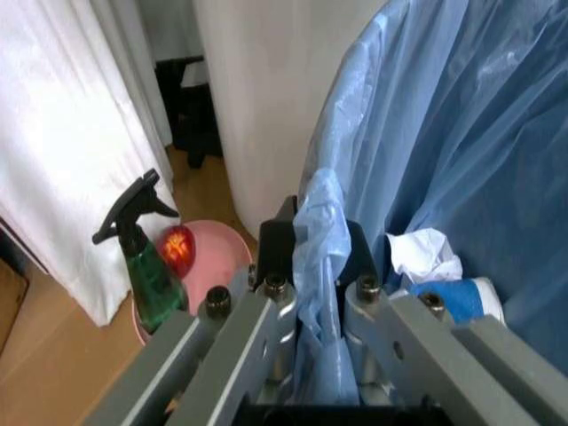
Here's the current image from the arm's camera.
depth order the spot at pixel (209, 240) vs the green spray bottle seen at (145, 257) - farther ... The spot at pixel (209, 240)
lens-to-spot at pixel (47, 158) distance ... 34.7 cm
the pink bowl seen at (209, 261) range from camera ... 53.7 cm
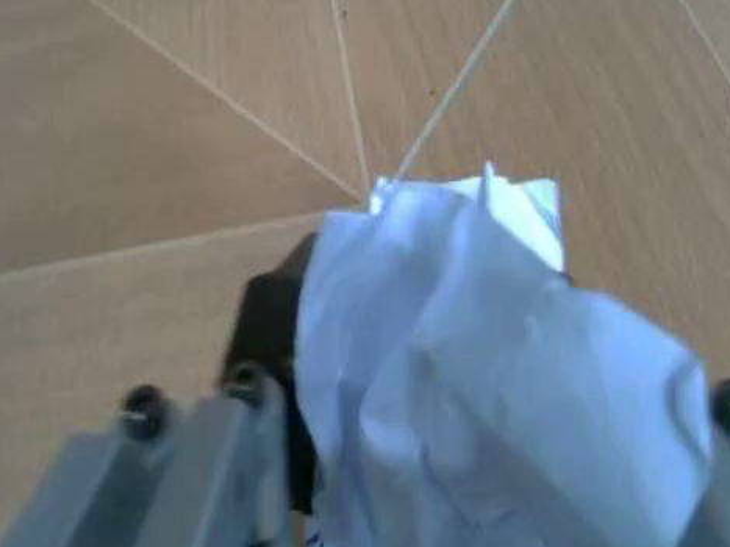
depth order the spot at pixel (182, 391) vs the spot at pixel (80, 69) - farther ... The spot at pixel (80, 69)
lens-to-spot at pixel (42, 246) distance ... 16.8 cm
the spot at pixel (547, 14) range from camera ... 21.1 cm
